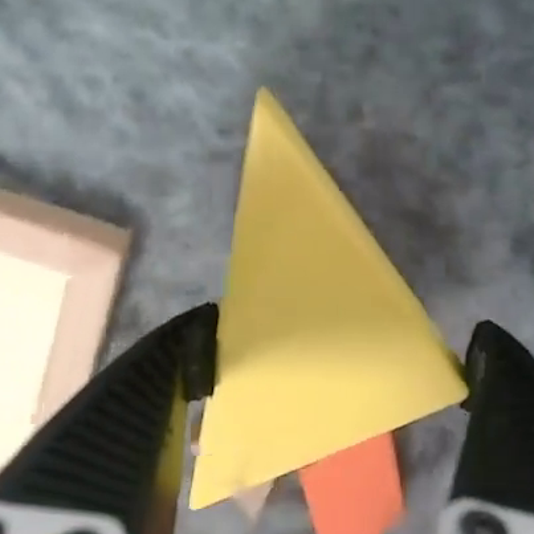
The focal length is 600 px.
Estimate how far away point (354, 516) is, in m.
0.161
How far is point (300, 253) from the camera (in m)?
0.107
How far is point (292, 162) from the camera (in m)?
0.101
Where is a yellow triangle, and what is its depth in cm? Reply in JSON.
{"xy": [333, 355], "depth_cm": 11.3}
